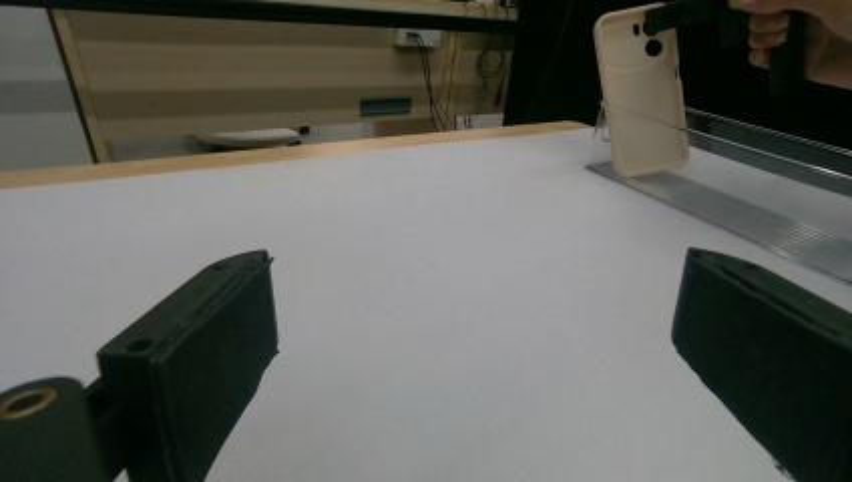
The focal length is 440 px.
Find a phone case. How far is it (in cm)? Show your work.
Pixel: (637, 55)
Edges: (604, 96), (680, 84)
Apparent size = sqrt((680 - 604)^2 + (96 - 84)^2) = 77 px
Actual size: about 8.2 cm
Distance = focal length * actual size / apparent size = 440 * 8.2 / 77 = 46.9 cm
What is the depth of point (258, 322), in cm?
8.4
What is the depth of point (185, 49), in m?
1.199
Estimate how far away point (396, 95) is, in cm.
161.3
